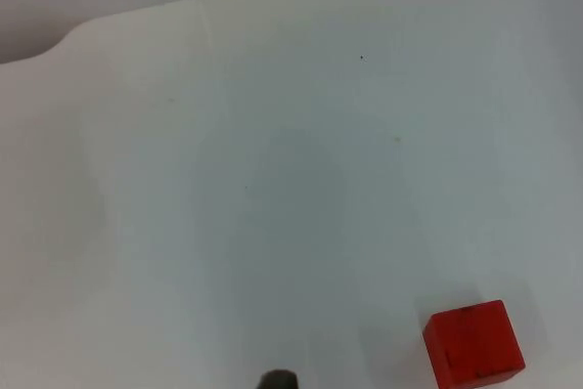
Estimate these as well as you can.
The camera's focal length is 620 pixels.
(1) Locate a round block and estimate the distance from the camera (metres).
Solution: This photo doesn't show any round block.
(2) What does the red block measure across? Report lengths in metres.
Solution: Maybe 0.063 meters.
